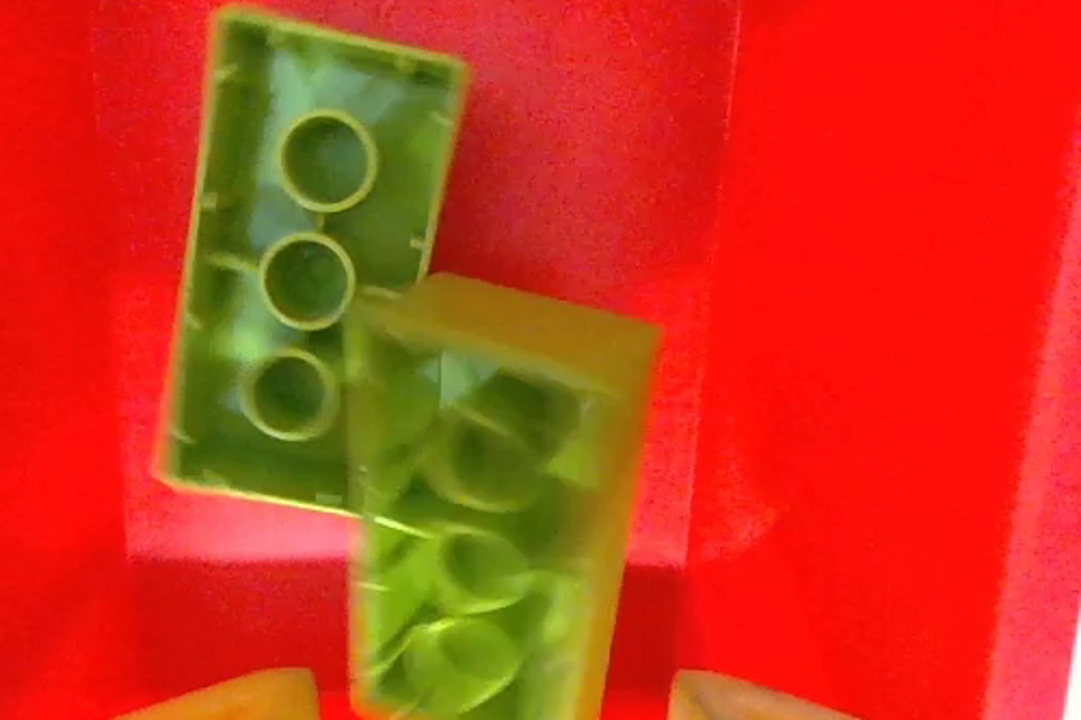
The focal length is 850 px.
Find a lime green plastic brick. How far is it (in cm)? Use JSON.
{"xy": [327, 139], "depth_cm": 10.9}
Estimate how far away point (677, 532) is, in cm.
15.0
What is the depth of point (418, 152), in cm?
11.0
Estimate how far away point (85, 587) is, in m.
0.130
